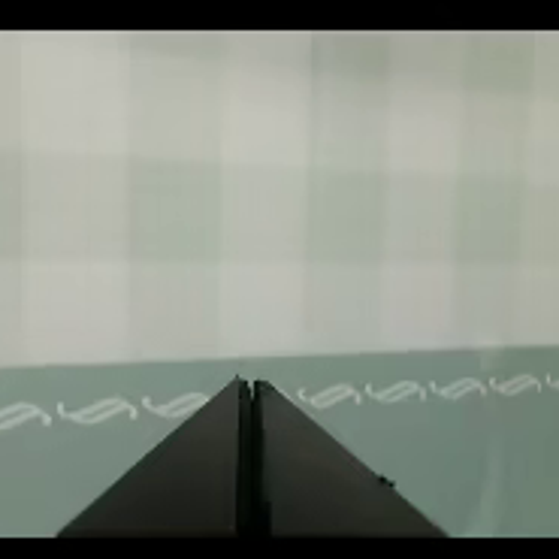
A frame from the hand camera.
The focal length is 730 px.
the spot at pixel (270, 67) camera depth - 313 millimetres.
distance between the spot at pixel (267, 104) and the spot at pixel (61, 300) - 120 millimetres.
the spot at pixel (548, 333) z-depth - 379 millimetres.
range the spot at pixel (270, 67) to the spot at pixel (548, 333) - 198 millimetres.
